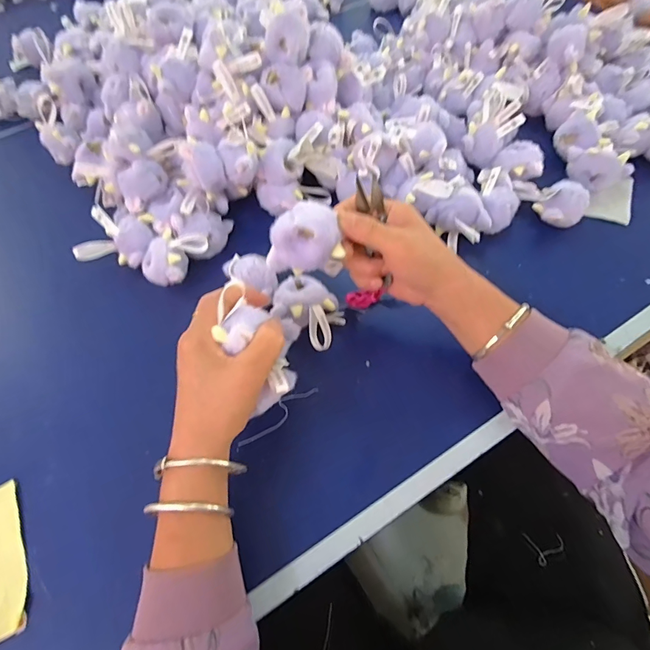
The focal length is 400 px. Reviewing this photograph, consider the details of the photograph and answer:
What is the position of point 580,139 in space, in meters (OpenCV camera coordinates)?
(0.325, -0.237, 0.514)

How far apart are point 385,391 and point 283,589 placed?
19.3cm

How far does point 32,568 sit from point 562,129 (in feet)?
2.45

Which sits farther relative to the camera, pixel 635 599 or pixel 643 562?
pixel 635 599

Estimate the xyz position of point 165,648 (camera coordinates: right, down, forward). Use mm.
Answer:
(-100, 204, 254)

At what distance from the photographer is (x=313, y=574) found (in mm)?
330

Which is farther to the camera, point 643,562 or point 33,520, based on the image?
point 33,520

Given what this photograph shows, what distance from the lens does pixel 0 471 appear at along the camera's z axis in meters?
0.38

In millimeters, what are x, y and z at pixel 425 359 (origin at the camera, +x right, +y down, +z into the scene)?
(103, 35, 412)

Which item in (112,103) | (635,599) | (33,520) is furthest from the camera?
(112,103)

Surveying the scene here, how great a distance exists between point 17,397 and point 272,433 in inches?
10.70

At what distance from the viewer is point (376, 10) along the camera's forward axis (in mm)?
760

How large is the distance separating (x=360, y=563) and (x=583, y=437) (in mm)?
625

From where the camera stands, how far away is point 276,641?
1.215ft

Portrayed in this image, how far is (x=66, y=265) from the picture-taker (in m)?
0.52

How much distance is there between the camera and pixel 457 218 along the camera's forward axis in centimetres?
46.0

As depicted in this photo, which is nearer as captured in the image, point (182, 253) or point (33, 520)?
point (33, 520)

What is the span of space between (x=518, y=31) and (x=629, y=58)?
0.19 meters

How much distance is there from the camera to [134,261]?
0.47 metres

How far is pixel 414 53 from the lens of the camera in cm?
59.6

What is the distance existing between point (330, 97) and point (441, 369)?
356 mm

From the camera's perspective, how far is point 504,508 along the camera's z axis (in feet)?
1.44

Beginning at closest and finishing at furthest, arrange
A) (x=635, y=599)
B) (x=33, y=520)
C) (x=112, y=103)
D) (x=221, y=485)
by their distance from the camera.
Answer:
(x=221, y=485) < (x=33, y=520) < (x=635, y=599) < (x=112, y=103)
